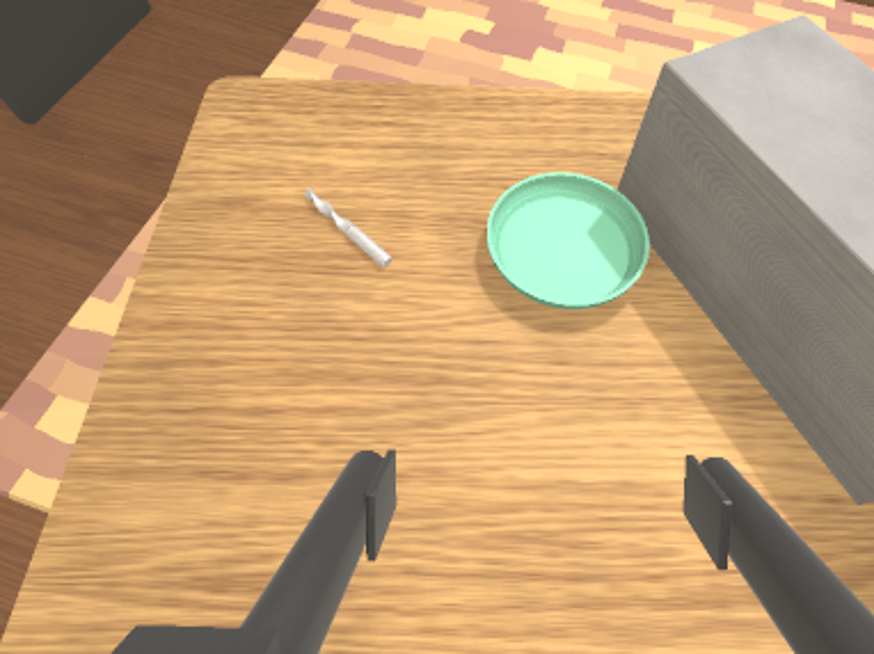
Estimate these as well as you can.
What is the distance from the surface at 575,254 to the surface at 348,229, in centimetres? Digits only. 13.7
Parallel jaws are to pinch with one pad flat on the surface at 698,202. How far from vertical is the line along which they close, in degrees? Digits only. 90
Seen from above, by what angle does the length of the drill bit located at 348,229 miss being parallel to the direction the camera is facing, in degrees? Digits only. 40
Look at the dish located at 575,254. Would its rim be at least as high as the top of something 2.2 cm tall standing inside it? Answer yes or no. no
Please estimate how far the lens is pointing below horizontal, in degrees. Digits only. 63
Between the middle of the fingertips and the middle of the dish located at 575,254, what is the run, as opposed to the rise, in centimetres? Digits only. 16.7
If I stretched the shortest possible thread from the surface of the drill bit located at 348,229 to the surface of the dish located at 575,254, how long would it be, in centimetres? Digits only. 5.7
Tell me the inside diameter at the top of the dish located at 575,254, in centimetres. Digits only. 9.1
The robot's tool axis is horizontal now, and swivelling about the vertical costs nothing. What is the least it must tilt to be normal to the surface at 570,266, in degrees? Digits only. 90
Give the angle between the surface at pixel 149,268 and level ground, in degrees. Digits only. 1
